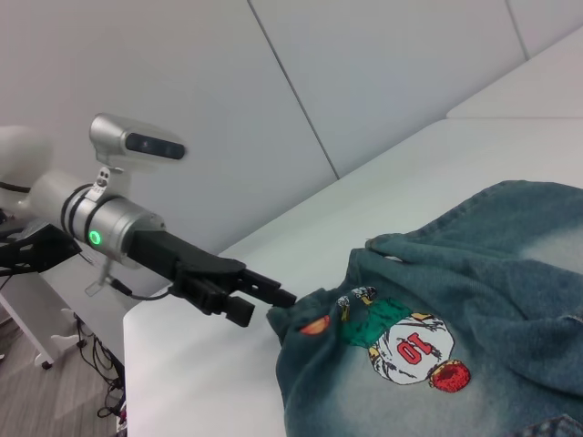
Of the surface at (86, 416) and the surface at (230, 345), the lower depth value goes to the surface at (230, 345).
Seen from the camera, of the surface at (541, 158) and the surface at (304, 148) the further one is the surface at (304, 148).
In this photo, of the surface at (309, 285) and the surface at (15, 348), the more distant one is the surface at (15, 348).
